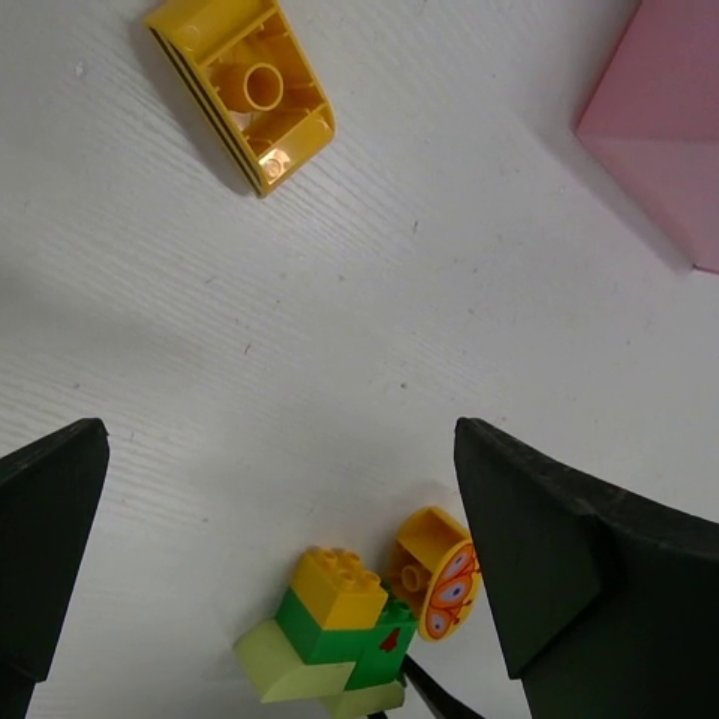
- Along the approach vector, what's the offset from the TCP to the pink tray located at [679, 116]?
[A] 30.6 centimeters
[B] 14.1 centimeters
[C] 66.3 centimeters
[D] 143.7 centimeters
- B
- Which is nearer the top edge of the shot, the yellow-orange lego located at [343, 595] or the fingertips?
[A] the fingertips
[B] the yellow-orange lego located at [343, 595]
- A
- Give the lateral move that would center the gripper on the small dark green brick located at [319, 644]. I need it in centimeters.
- 1.5 centimeters right
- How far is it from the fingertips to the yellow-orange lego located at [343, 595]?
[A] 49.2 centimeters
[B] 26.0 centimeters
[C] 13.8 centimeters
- C
